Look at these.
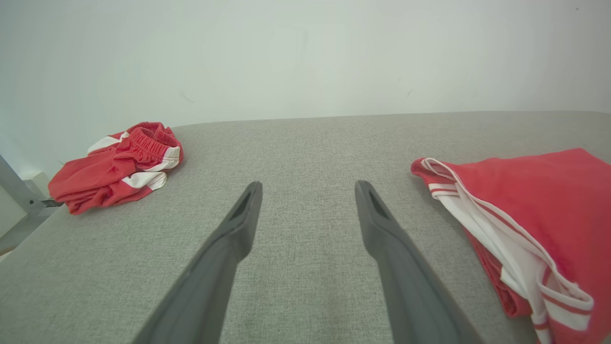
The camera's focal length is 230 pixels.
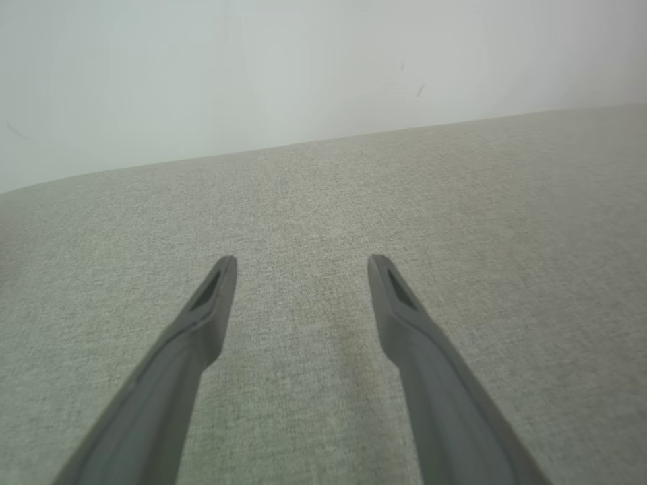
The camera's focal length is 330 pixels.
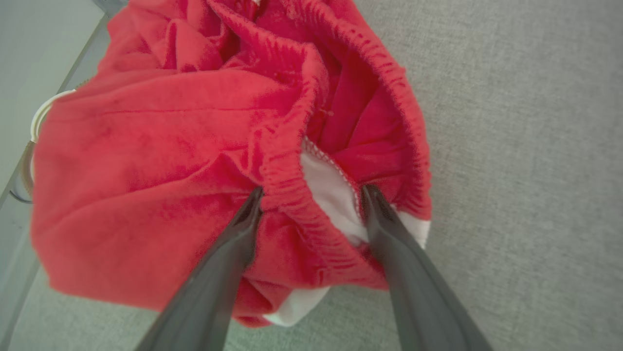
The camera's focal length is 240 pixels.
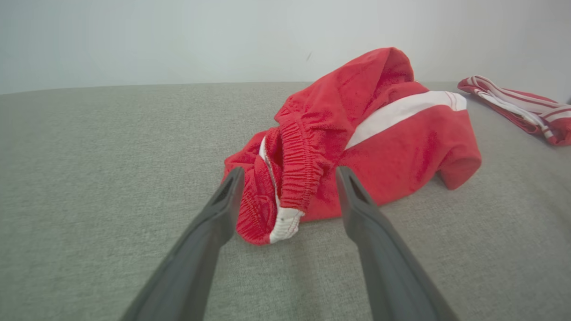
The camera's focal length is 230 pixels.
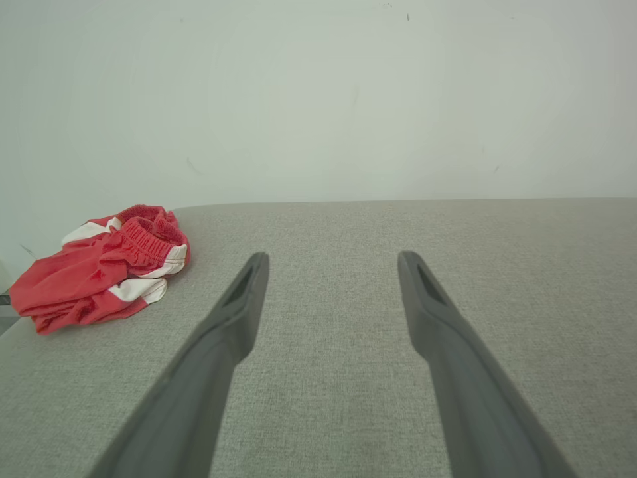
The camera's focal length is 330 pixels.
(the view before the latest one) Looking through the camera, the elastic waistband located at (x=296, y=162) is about 14 centimetres away.
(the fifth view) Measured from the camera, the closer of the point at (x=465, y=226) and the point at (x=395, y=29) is the point at (x=465, y=226).
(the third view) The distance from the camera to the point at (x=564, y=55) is 10 centimetres.
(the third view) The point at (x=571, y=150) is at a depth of 9 centimetres.
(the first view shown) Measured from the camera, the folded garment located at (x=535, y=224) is 17 centimetres away.
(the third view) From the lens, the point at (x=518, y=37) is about 11 centimetres away.
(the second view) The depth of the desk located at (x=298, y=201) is 24 centimetres.
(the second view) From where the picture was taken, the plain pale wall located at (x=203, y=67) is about 42 centimetres away.
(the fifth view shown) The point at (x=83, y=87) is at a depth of 58 centimetres.
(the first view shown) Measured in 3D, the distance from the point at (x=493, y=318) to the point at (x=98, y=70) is 84 centimetres.
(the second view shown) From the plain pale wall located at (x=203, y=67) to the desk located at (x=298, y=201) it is 31 centimetres.
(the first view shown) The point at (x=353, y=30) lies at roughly 52 centimetres from the camera.
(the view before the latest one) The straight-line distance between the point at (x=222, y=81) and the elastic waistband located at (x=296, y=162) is 43 centimetres.
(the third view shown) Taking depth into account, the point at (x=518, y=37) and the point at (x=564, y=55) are 2 centimetres apart.
